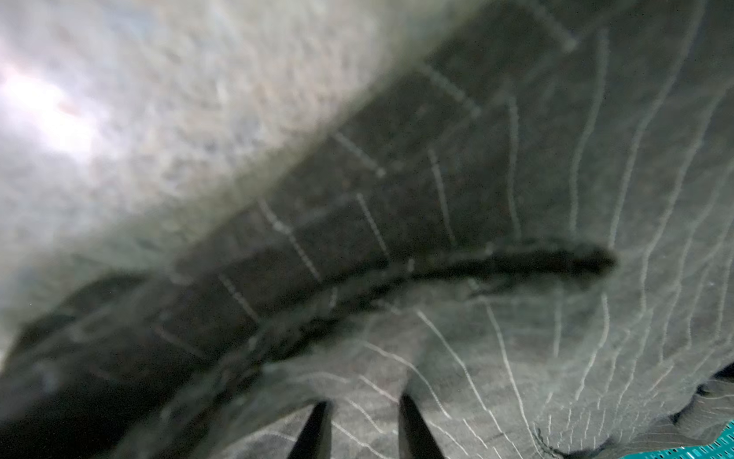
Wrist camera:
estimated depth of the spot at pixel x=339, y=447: 4.0 in.
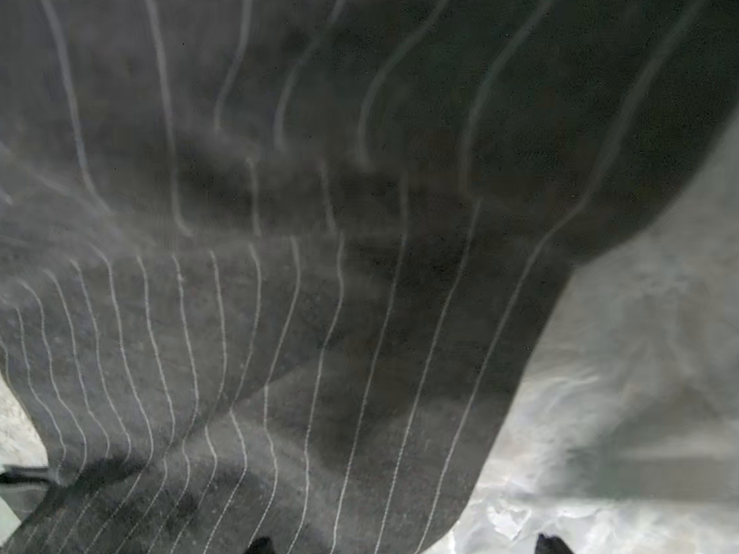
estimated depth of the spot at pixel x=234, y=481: 5.3 in.
